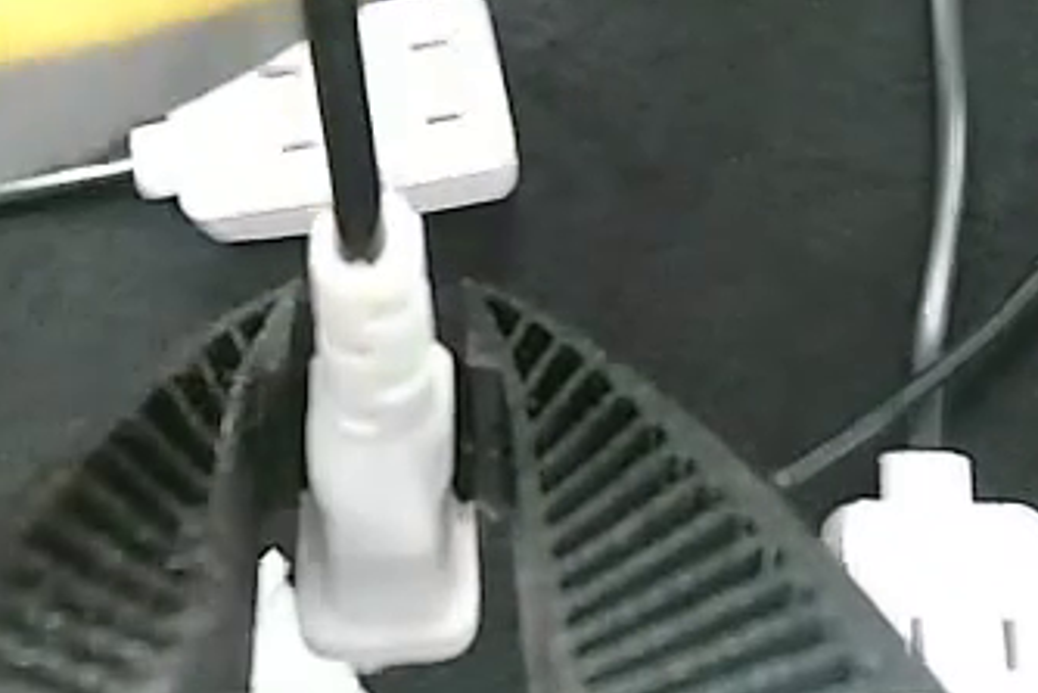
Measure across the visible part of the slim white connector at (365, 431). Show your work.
True size: about 1.2 cm
Edge pixels: (306, 431), (455, 431)
Apparent size = 455 - 306 = 149 px
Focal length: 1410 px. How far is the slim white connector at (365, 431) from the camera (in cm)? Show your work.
Depth = focal length * true size / apparent size = 1410 * 1.2 / 149 = 11.4 cm
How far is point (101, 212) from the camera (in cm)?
22.3
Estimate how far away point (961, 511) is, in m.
0.19
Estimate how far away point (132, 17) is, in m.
0.08
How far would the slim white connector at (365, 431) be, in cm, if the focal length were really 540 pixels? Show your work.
Depth = focal length * true size / apparent size = 540 * 1.2 / 149 = 4.3 cm
